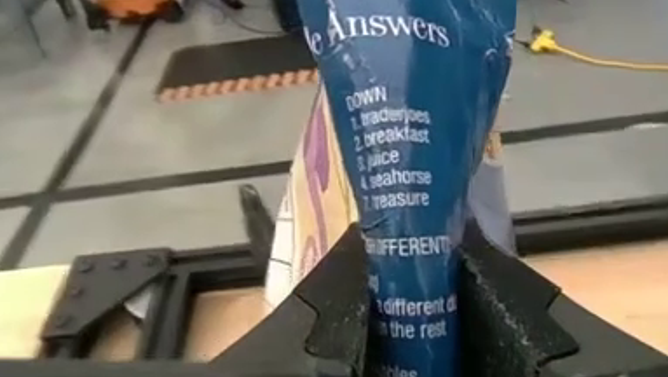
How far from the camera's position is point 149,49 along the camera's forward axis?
8.861 feet

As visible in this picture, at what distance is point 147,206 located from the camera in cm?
178.8

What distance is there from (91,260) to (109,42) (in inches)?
109.16

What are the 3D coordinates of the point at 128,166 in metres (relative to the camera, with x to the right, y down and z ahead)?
(-0.714, -0.079, 1.978)

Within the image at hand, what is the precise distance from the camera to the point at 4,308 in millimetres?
373

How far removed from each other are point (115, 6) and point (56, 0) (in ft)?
2.252

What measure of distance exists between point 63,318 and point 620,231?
13.01 inches

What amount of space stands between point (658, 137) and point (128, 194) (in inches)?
65.02

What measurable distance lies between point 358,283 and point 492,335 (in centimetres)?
1.9

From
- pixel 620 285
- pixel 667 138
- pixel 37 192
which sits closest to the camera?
pixel 620 285

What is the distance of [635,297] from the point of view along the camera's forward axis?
0.306m

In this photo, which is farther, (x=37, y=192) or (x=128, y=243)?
(x=37, y=192)

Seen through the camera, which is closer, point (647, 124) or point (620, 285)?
point (620, 285)

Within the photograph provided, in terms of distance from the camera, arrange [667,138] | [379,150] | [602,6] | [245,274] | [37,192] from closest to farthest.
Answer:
[379,150], [245,274], [667,138], [37,192], [602,6]

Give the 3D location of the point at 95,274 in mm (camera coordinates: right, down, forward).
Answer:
(-147, 52, 355)

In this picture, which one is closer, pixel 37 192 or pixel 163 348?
pixel 163 348

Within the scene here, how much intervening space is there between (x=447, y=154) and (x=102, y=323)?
0.316m

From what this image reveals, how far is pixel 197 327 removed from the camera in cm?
34.1

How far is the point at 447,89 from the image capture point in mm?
79

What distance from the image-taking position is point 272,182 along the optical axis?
5.827ft

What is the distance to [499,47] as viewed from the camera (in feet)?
0.288

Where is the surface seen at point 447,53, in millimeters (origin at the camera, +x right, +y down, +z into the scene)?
(16, -19, 79)

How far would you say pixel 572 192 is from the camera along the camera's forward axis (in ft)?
4.948
